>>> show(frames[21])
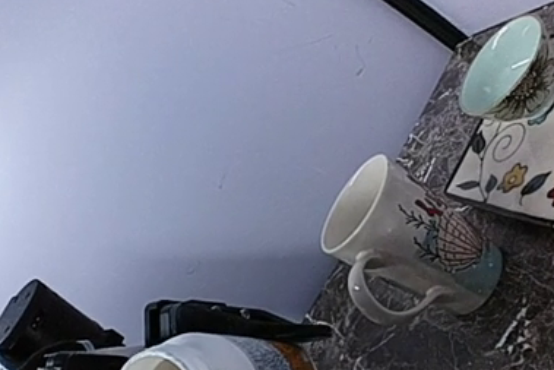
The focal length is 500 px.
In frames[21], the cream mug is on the right.
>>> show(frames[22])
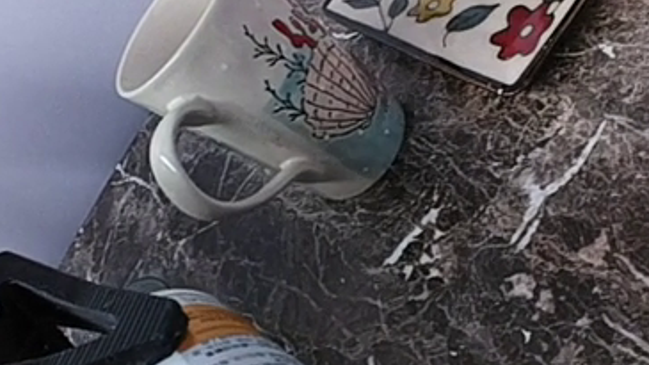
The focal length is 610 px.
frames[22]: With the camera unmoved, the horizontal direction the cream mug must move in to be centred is right.
